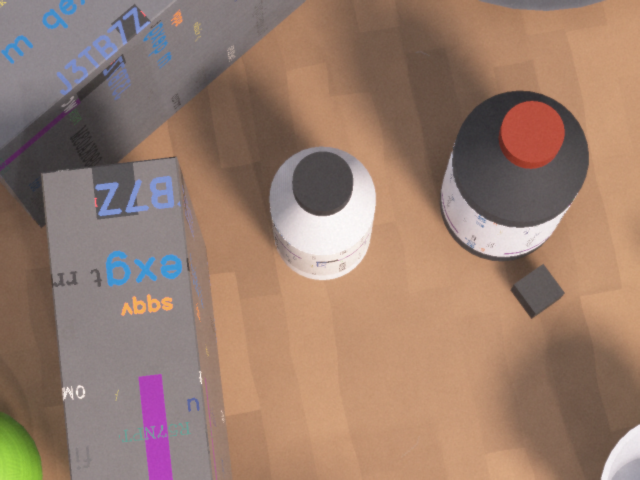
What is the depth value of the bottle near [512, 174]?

From the viewpoint of this photo, the bottle near [512, 174] is 882 millimeters away.

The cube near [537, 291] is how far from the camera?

The cube near [537, 291] has a depth from the camera of 987 millimeters.

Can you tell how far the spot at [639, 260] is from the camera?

From where the picture was taken, the spot at [639, 260] is about 1011 millimeters away.

